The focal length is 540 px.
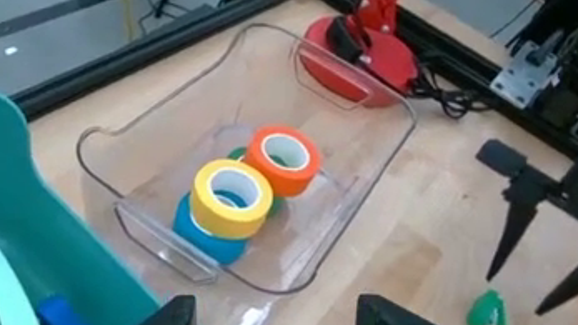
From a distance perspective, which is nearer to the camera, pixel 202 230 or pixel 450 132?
pixel 202 230

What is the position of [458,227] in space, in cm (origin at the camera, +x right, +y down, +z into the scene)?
(16.6, 6.6, 55.3)

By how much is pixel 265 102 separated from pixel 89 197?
0.777ft

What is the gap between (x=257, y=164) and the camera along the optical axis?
44.4cm

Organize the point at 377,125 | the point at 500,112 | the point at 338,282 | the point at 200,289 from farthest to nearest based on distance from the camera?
the point at 500,112
the point at 377,125
the point at 338,282
the point at 200,289

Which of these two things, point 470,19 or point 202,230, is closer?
point 202,230

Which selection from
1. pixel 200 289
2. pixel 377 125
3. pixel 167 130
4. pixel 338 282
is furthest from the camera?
pixel 377 125

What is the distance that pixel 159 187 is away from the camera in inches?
18.12

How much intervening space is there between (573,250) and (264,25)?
0.436 m

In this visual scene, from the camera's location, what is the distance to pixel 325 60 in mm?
653

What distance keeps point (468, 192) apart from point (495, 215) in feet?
0.117

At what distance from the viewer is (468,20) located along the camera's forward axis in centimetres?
302.0

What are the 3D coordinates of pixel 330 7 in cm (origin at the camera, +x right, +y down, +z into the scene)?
(5.5, -21.4, 79.0)

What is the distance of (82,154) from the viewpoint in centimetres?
45.6

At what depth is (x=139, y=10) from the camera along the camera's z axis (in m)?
2.239

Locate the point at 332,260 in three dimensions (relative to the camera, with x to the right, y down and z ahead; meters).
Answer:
(0.036, 0.085, 0.468)

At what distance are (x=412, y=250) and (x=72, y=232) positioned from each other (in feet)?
1.025

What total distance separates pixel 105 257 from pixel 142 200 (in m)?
0.134

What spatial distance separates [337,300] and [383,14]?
1.184 ft

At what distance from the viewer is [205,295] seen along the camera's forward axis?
0.399 meters

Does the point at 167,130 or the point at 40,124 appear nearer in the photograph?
the point at 40,124

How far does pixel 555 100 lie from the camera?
2.335 feet

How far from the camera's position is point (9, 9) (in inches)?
78.19
